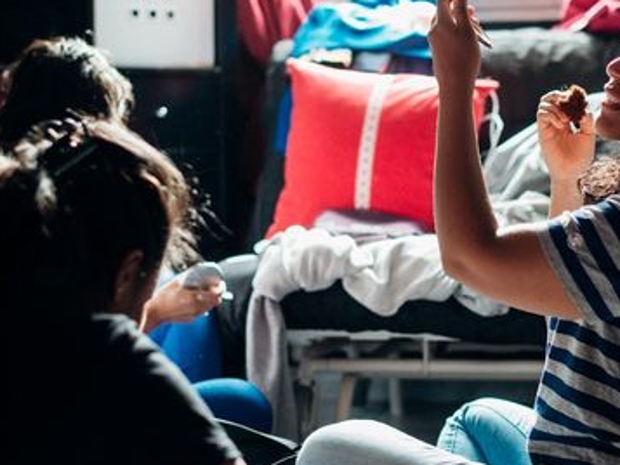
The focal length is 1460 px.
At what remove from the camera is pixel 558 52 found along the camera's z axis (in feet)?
10.9

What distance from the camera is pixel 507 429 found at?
6.11 feet

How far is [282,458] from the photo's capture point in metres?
2.02

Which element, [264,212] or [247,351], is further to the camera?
[264,212]

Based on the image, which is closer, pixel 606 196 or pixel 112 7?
pixel 606 196

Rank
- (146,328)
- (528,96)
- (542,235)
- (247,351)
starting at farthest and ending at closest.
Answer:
(528,96) → (247,351) → (146,328) → (542,235)

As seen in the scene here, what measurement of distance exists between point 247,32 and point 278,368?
118 cm

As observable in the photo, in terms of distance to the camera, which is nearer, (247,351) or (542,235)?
(542,235)

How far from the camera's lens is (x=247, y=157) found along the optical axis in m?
3.69

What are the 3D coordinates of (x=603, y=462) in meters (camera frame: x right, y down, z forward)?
(0.30, 0.24, 1.51)

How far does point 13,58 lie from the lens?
345cm

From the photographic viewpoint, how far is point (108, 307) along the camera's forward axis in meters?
1.16

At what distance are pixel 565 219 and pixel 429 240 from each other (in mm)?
1380

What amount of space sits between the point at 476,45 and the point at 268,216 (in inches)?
75.7

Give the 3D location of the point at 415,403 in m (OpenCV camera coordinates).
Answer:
(0.27, 0.43, 3.67)

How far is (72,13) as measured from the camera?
353 centimetres

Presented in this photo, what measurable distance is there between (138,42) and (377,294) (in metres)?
1.09

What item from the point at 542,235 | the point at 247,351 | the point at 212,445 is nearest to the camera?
the point at 212,445

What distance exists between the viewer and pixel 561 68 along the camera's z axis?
10.8 ft

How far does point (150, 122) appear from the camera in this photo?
11.6ft

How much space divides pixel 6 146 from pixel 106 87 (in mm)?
188

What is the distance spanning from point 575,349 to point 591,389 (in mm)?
46

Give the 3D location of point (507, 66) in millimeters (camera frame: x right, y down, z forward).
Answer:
(455, -381, 3336)
